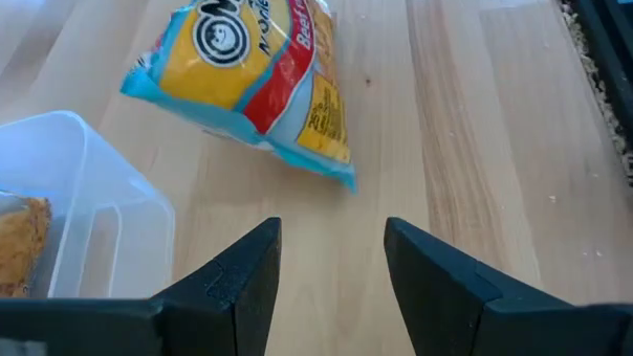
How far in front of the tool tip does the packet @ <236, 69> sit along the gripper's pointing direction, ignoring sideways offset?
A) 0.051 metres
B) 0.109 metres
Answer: A)
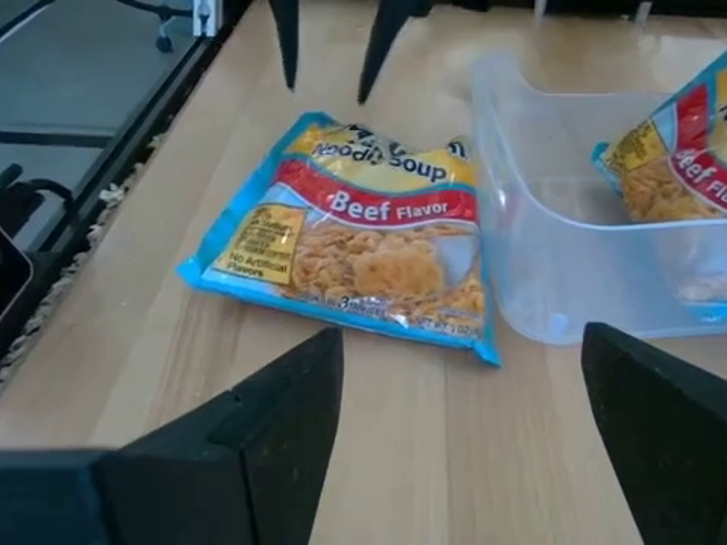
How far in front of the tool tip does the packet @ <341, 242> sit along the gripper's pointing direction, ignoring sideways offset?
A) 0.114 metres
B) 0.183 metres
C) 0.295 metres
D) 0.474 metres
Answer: A)
